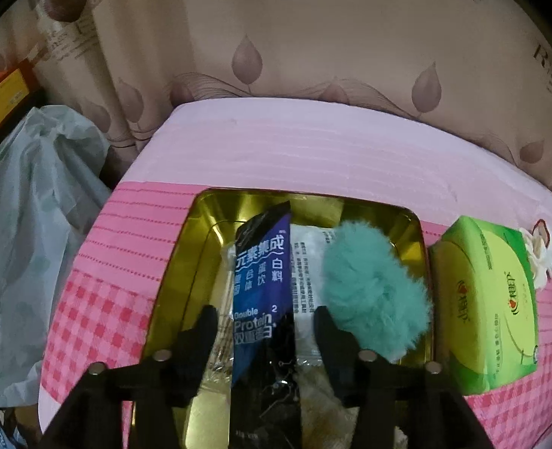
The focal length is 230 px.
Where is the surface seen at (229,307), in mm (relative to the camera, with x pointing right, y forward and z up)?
(-33, 155, -59)

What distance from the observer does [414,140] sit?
11.25 inches

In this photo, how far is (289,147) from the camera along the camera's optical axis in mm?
277

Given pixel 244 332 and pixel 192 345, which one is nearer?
pixel 192 345

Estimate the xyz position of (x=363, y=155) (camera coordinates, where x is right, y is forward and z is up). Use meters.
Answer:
(0.108, 0.266, 0.088)

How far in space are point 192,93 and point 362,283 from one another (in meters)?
0.438

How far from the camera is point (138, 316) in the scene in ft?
0.557

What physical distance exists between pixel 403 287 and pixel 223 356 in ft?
0.411

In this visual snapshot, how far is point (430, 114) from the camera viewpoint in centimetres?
29.2

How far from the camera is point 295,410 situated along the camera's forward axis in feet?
0.273

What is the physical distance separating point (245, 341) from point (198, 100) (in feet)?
1.362

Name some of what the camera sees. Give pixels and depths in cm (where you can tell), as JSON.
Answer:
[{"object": "teal fluffy puff", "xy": [374, 290], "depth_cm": 11.4}, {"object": "green tissue pack", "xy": [488, 304]}, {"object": "pale plastic bag", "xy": [22, 229]}, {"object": "clear plastic packet", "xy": [306, 259]}, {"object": "dark blue protein sachet", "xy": [264, 290], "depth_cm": 12.8}, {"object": "gold metal tray", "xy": [185, 266], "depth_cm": 16.1}]

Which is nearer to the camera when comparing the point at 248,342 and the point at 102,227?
the point at 248,342

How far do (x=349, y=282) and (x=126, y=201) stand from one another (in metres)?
0.268

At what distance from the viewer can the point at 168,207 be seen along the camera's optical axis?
236mm

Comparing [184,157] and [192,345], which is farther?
[184,157]

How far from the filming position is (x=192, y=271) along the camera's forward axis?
0.171 m

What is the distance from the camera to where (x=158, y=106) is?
35.4cm
